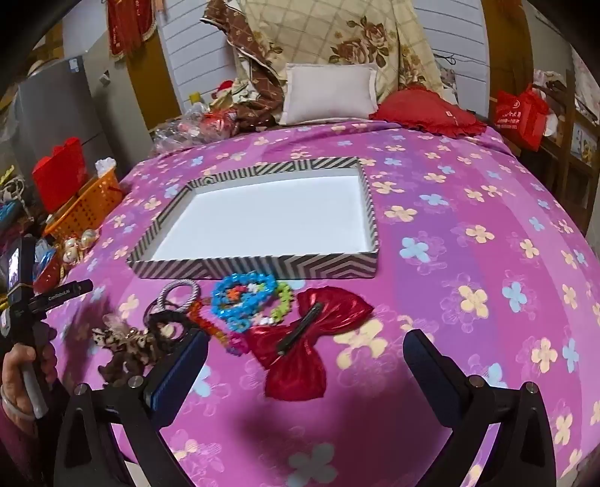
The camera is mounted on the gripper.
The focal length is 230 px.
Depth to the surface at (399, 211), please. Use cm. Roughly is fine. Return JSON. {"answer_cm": 29}
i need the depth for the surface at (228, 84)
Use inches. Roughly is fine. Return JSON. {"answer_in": 34}
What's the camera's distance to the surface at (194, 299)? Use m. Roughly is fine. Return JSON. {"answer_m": 0.23}
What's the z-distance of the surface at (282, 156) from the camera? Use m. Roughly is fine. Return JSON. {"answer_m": 0.49}
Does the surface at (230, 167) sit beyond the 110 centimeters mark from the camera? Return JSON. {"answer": false}
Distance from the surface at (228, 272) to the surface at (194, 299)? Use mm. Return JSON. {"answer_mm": 49}
